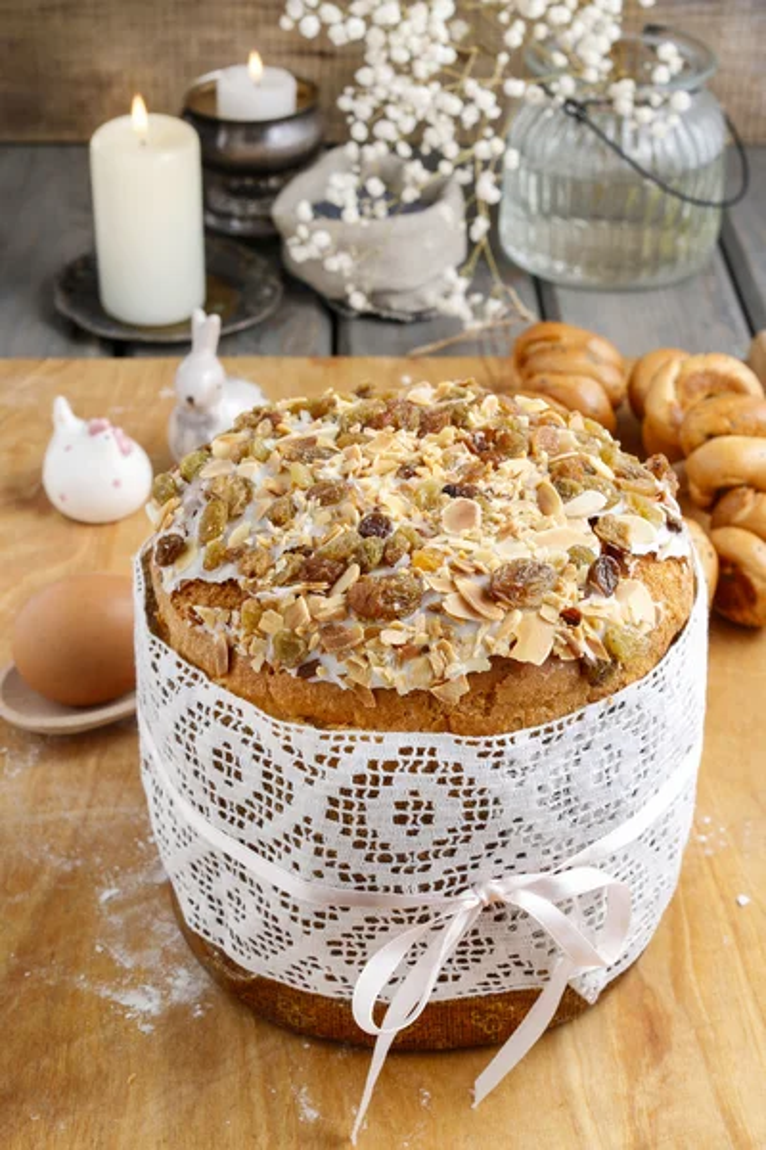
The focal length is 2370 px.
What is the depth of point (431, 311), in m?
1.283
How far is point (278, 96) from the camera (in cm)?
130.7
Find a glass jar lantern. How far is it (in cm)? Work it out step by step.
Location: (606, 192)
Edge pixels: (531, 271), (715, 58)
Size in pixels = √((715 − 531)² + (271 − 58)²) = 281 px
Real size ≈ 15.3 cm
Depth = focal length × real size ÷ size in pixels = 2370 × 15.3 ÷ 281 = 129.0 cm
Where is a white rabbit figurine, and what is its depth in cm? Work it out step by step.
Location: (205, 391)
Edge pixels: (200, 445), (215, 317)
Size in pixels = √((215 − 200)² + (445 − 317)²) = 129 px
Real size ≈ 6.0 cm
Depth = focal length × real size ÷ size in pixels = 2370 × 6.0 ÷ 129 = 110.2 cm
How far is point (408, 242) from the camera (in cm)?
124.2
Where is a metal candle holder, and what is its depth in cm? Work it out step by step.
Location: (249, 156)
Edge pixels: (225, 234), (299, 77)
Size in pixels = √((299 − 225)² + (234 − 77)²) = 174 px
Real size ≈ 9.7 cm
Depth = focal length × real size ÷ size in pixels = 2370 × 9.7 ÷ 174 = 132.1 cm
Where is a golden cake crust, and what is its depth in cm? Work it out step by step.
Location: (418, 560)
Edge pixels: (150, 556), (690, 568)
Size in pixels = √((690 − 150)² + (568 − 556)²) = 540 px
Real size ≈ 19.0 cm
Depth = focal length × real size ÷ size in pixels = 2370 × 19.0 ÷ 540 = 83.4 cm
